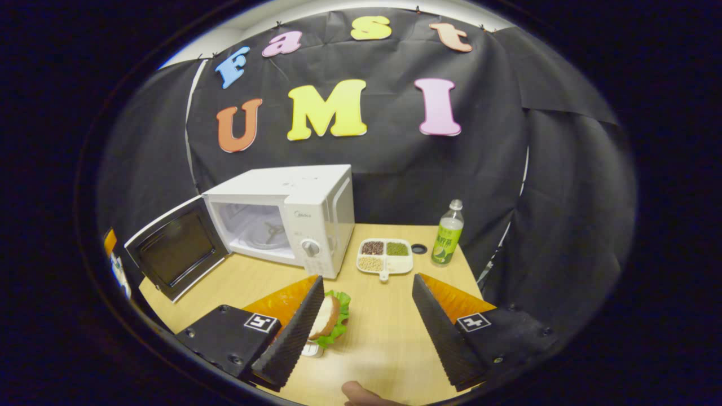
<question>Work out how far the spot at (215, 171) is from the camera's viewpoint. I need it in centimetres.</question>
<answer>73.0</answer>
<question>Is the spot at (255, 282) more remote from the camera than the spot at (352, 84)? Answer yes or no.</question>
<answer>No</answer>
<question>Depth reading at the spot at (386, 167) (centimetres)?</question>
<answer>66.8</answer>
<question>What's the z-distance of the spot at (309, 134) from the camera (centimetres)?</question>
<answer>64.6</answer>
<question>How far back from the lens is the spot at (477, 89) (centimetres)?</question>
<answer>46.4</answer>
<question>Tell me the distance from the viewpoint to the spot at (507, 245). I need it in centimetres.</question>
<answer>65.8</answer>
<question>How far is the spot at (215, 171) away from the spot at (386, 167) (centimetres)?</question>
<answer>91.4</answer>
